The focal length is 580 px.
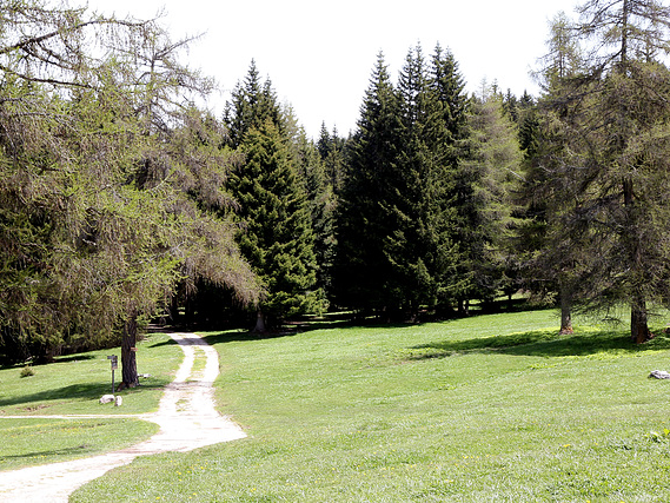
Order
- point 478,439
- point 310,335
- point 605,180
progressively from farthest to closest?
point 310,335, point 605,180, point 478,439

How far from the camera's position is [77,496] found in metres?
8.02

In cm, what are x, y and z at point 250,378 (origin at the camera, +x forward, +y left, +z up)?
(2414, 356, -534)

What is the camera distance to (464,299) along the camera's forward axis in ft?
151

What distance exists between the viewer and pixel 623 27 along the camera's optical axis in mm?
22992

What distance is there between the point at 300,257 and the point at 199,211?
1955 centimetres

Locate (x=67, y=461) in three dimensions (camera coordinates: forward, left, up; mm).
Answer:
(10822, 5061, -3967)

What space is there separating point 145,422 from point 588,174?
18.7m

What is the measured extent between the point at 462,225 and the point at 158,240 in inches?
1436

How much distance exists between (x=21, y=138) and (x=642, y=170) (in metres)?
21.4

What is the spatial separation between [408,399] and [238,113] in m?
38.3

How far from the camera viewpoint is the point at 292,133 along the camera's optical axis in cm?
6880

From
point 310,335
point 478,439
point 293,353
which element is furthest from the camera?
point 310,335

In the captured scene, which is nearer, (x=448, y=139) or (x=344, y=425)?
(x=344, y=425)

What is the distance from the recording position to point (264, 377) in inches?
951

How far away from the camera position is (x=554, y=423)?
32.0ft

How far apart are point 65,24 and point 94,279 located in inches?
162

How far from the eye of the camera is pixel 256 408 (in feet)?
59.1

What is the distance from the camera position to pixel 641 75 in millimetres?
22215

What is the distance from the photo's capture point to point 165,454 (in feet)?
38.4

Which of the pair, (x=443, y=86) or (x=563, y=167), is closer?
(x=563, y=167)

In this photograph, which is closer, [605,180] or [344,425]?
[344,425]

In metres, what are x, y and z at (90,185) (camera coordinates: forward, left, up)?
(9.21, 3.94, 1.06)
